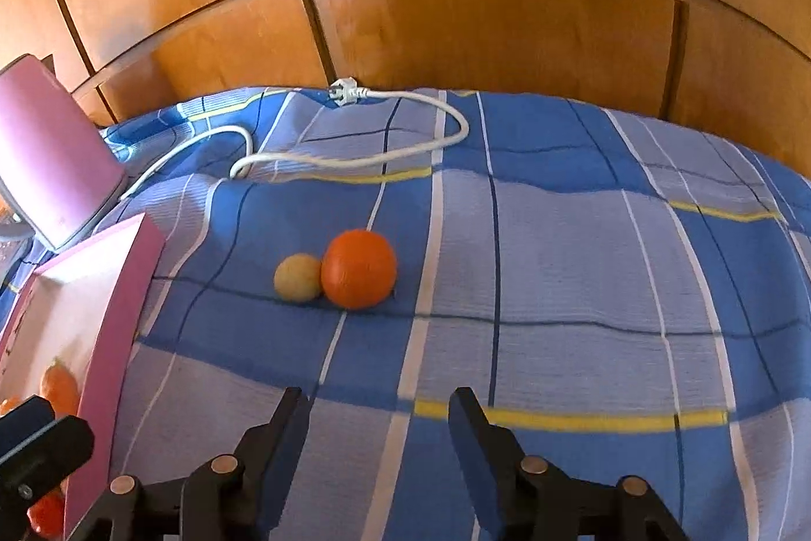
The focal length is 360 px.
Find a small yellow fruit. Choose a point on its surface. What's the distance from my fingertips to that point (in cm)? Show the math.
Where the fingertips would meet: pixel (380, 397), depth ≈ 12.9 cm
Small yellow fruit: pixel (297, 278), depth ≈ 17.8 cm
Ahead = object depth - fingertip depth = 17.8 - 12.9 = 4.9 cm
Right of the fingertips ≈ -4.2 cm
Down from the fingertips ≈ -4.7 cm
Distance = √(ahead² + right² + down²) = √(4.9² + (-4.2)² + (-4.7)²) = 8.0 cm
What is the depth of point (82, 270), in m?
0.243
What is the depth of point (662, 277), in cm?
15.0
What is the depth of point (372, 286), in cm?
16.4
